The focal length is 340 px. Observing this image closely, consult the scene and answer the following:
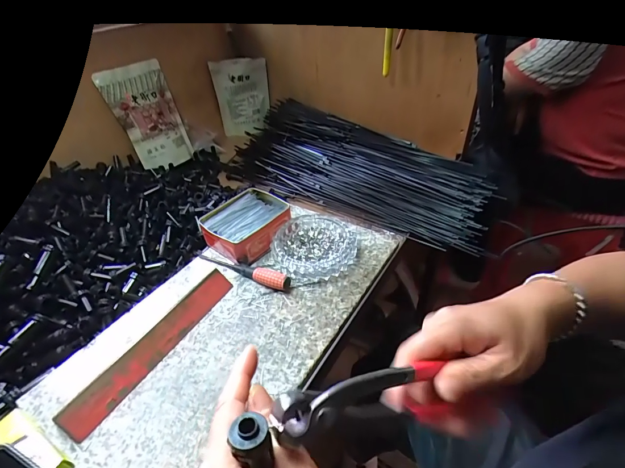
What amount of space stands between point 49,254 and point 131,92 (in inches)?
15.18

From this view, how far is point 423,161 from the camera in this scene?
703 mm

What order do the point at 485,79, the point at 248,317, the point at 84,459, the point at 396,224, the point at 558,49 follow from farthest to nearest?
1. the point at 558,49
2. the point at 485,79
3. the point at 396,224
4. the point at 248,317
5. the point at 84,459

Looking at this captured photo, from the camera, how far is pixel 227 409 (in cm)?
18.4

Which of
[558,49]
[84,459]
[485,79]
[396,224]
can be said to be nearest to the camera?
[84,459]

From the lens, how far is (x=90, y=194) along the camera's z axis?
0.618m

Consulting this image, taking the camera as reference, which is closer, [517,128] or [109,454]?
[109,454]

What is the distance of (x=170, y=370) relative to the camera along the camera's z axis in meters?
0.395

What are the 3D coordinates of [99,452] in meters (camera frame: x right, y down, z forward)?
(-0.208, 0.214, 0.332)

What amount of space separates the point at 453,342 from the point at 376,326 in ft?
3.259

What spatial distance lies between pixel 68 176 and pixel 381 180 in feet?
1.937

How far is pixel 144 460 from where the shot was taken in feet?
1.060

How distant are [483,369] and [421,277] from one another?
1113mm

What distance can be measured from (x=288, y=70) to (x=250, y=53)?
20.8cm

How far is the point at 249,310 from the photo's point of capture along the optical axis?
17.82 inches

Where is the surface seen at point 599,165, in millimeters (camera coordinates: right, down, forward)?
(835, -200, 990)

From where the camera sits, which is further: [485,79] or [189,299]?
[485,79]

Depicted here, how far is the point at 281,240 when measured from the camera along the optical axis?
1.741 ft

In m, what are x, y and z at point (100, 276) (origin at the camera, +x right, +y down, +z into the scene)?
(-0.317, 0.063, 0.508)

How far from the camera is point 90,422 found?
1.153ft

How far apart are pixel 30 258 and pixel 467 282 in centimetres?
130.2

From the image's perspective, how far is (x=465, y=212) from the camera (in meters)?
0.575

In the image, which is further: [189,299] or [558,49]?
[558,49]
